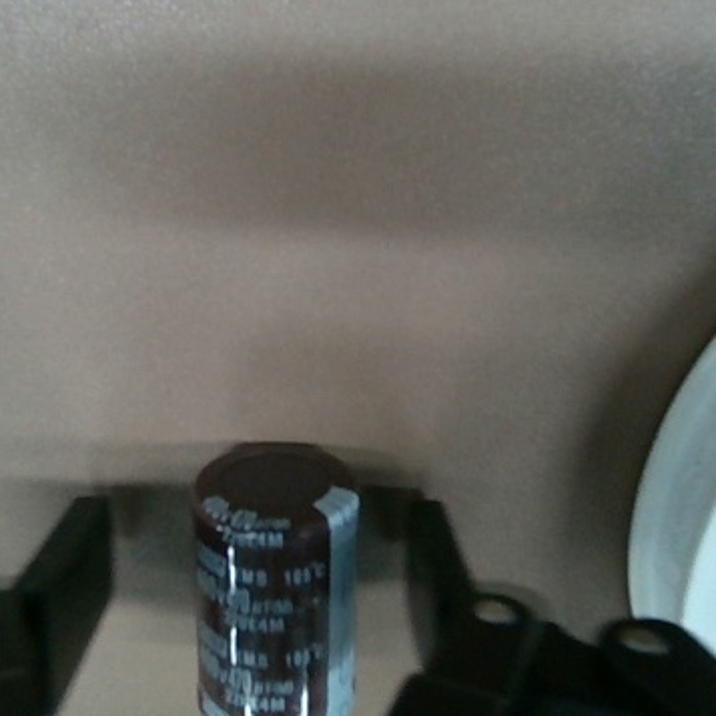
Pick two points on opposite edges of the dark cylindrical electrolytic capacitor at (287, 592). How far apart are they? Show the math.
True span ≈ 2.7 cm
Edges: (199, 592), (353, 592)
Span in pixels = 353 − 199 = 154 px
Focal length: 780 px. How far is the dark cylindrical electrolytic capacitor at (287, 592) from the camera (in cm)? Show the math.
Depth = focal length × true span ÷ span in pixels = 780 × 2.7 ÷ 154 = 13.7 cm
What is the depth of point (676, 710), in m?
0.091
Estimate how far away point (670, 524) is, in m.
0.138
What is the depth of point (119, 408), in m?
0.150
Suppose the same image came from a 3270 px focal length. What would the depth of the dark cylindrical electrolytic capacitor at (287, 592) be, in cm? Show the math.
Depth = focal length × true span ÷ span in pixels = 3270 × 2.7 ÷ 154 = 57.3 cm
